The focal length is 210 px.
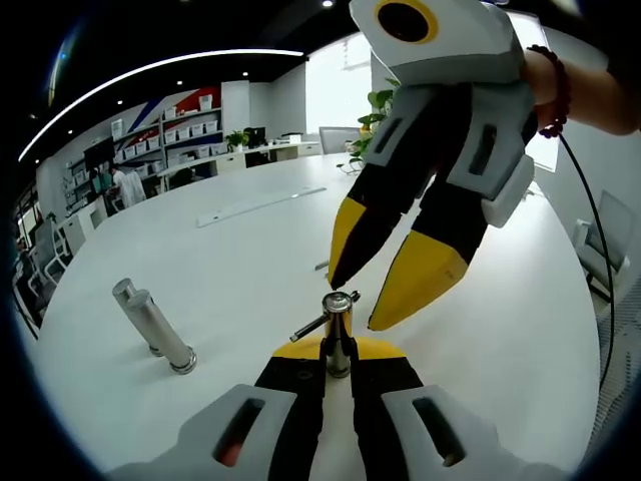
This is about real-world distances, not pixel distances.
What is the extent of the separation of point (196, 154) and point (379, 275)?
5170 mm

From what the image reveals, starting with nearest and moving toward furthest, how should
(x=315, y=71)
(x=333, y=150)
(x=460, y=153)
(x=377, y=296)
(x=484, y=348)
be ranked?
(x=460, y=153)
(x=484, y=348)
(x=377, y=296)
(x=333, y=150)
(x=315, y=71)

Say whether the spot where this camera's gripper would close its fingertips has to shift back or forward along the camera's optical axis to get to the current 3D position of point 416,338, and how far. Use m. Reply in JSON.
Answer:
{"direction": "forward", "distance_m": 0.022}

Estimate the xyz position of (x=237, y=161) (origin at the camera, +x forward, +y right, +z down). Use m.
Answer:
(2.459, -1.261, -1.083)

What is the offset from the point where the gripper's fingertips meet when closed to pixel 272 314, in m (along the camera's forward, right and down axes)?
(0.047, -0.053, -0.001)

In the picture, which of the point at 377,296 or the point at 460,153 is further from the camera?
the point at 377,296

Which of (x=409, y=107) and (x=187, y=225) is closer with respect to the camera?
(x=409, y=107)

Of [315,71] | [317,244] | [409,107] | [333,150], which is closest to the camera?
[409,107]

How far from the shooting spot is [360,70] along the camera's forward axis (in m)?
2.50

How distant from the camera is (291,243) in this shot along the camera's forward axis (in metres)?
0.27

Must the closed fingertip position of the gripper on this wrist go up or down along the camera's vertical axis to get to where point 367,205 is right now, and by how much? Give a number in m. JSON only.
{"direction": "up", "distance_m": 0.077}

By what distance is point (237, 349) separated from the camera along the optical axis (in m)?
0.13

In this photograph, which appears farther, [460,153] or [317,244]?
[317,244]

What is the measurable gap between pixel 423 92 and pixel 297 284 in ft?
0.60

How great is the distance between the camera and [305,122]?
3.90 m

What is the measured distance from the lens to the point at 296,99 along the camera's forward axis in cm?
384.0

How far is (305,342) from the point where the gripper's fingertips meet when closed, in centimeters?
2.8

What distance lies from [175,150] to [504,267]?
5388 mm

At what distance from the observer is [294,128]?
4228 mm

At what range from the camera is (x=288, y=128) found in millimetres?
4392

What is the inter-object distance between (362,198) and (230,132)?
18.093 ft

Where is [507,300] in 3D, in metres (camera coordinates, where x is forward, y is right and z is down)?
(0.155, 0.176, 0.057)

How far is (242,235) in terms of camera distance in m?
0.29

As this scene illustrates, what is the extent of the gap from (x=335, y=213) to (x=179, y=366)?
30.3 cm

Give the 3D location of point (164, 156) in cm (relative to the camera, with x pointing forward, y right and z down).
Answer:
(325.8, -369.3, -190.3)

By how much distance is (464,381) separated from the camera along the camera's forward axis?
0.322 feet

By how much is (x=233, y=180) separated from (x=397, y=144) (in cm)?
69.2
